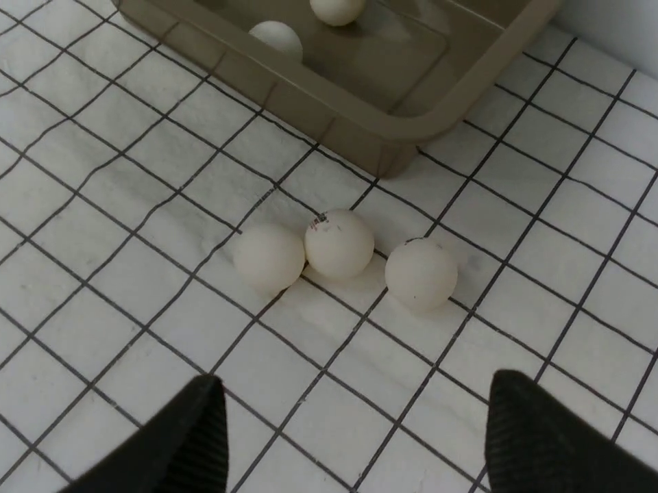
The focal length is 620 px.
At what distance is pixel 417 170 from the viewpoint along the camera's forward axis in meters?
0.402

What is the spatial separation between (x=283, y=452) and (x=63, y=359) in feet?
0.428

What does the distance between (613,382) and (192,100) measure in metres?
0.315

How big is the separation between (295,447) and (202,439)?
232 millimetres

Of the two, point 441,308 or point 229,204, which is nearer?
point 441,308

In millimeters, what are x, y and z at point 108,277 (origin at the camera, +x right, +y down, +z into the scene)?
(-128, 18, 363)

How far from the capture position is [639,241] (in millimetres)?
379

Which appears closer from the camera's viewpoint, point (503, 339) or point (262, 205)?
point (503, 339)

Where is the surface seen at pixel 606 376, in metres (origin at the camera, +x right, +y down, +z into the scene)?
(0.152, 0.071, 0.338)

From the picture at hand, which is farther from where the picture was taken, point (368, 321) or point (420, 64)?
point (420, 64)

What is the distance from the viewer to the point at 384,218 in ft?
1.260

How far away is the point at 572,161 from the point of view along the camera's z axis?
0.407 meters

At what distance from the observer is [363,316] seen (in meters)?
0.353

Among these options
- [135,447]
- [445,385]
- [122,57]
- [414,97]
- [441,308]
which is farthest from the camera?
[122,57]

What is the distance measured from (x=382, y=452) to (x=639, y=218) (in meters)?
0.218

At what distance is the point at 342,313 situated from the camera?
13.89 inches

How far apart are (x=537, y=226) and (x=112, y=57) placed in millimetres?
310

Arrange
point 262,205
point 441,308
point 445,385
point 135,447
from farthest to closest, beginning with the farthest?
point 262,205, point 441,308, point 445,385, point 135,447

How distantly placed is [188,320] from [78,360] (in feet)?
0.200

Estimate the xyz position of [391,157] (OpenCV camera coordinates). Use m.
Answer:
(0.037, -0.052, 0.363)

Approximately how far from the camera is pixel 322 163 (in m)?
0.404

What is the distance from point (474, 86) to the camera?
322 mm

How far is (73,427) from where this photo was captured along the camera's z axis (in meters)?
0.322
